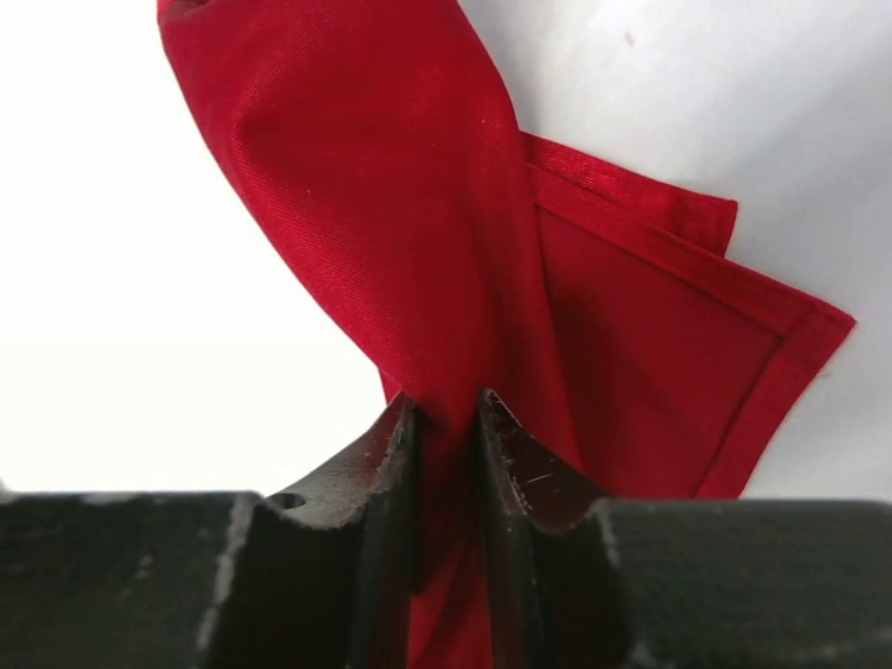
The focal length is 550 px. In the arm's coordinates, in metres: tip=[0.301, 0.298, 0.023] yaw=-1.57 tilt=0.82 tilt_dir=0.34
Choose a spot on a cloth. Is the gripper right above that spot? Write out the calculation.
Cloth: at (420, 209)
Spot straight below the gripper: (466, 380)
Offset right in the image ≈ -0.004 m
Offset up in the image ≈ 0.049 m
Image right, in the arm's axes = (cos(yaw), sin(yaw)) = (cos(-1.57), sin(-1.57)) = (0.001, -1.000)
Image up, in the arm's axes = (-sin(yaw), cos(yaw)) = (1.000, 0.001)
Move = offset right × image right + offset up × image up = -0.004 × (0.001, -1.000) + 0.049 × (1.000, 0.001) = (0.049, 0.004) m
Target = tip + move = (0.301, 0.298) + (0.049, 0.004) = (0.350, 0.302) m
Distance to move = √(0.049² + 0.004²) = 0.049 m
Lined up (within 0.02 m)? 0.049 ≥ 0.02, so no
